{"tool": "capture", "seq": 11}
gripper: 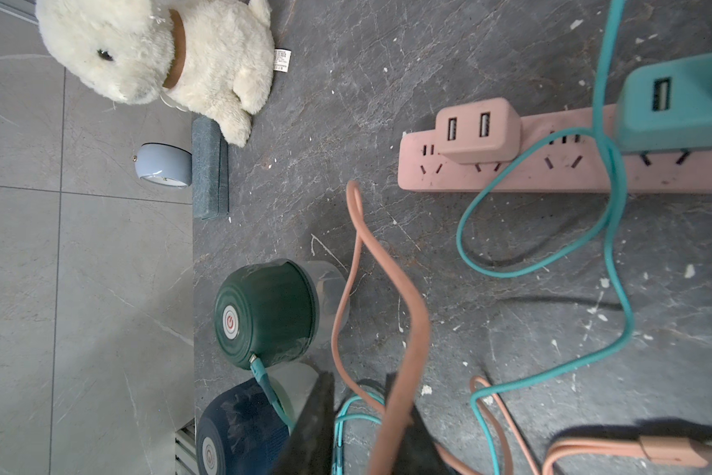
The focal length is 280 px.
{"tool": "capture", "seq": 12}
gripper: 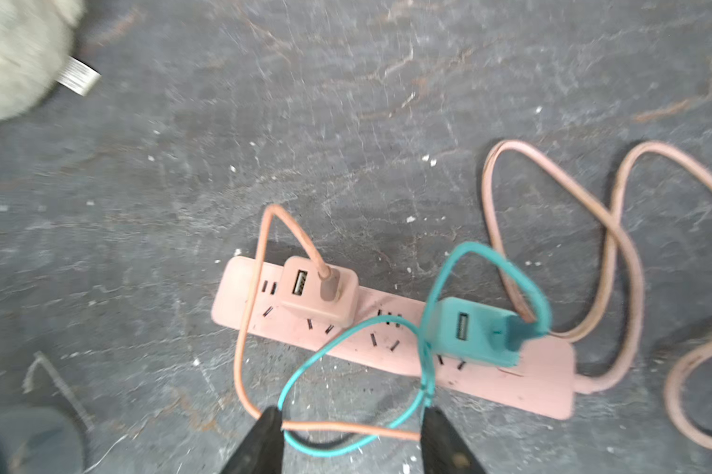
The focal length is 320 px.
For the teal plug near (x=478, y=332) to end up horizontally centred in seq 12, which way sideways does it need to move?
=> left
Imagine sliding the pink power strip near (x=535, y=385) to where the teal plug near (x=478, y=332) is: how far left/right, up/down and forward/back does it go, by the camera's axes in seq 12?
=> 4.8 centimeters left, then 4.0 centimeters up, then 3.5 centimeters back
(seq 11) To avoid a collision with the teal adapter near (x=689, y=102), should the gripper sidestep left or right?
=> left
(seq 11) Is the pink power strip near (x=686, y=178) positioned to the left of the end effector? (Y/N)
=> N
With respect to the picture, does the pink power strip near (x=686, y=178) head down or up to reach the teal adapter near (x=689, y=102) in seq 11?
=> up
